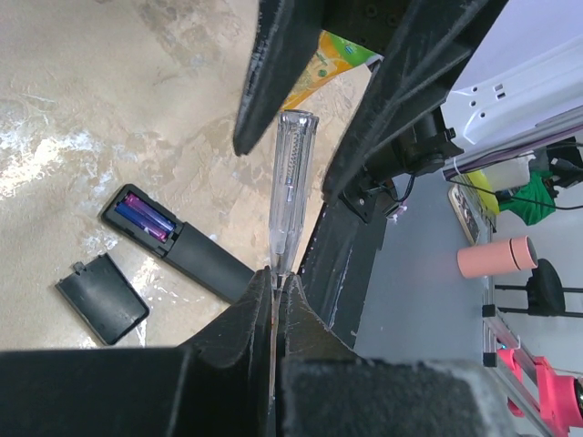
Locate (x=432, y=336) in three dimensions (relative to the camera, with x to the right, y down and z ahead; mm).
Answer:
(224, 191, 586)

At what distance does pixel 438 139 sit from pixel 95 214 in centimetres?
39.3

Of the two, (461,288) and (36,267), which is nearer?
(36,267)

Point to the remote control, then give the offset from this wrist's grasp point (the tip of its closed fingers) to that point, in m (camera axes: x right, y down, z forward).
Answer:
(187,247), offset (-0.084, -0.003, 0.149)

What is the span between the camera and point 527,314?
7.150 feet

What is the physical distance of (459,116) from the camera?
0.435 m

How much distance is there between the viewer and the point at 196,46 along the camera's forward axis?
37.9 centimetres

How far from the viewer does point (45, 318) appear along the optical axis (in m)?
0.224

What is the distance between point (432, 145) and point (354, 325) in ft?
0.824

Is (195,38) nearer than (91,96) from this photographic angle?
No

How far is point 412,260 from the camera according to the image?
60.4 cm

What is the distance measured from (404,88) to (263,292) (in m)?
0.079

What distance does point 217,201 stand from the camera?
0.347m

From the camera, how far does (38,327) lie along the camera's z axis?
0.221 metres

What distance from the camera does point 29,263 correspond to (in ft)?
0.740

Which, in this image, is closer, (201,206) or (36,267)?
(36,267)

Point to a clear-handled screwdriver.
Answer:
(288, 173)

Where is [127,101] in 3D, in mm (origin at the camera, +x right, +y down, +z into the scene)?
(-146, -104, 304)

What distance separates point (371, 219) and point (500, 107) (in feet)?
0.715
